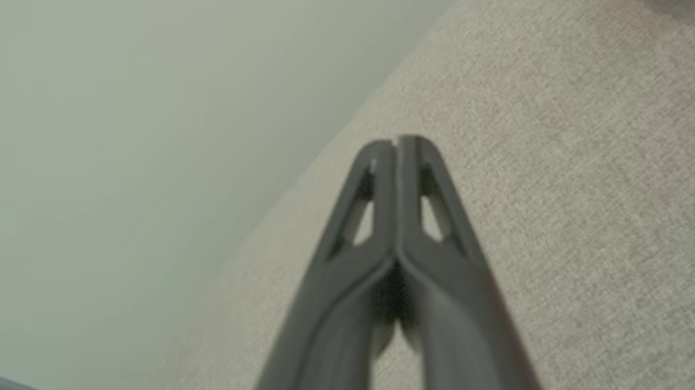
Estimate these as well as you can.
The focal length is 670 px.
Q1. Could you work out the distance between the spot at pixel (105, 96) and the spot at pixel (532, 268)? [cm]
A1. 70.2cm

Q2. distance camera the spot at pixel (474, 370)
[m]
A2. 0.070m

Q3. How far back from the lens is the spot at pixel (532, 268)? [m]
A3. 0.254m

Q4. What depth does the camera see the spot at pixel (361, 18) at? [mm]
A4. 768mm

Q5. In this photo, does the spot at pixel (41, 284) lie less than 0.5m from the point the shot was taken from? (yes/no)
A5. no

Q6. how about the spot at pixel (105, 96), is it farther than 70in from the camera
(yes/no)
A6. no

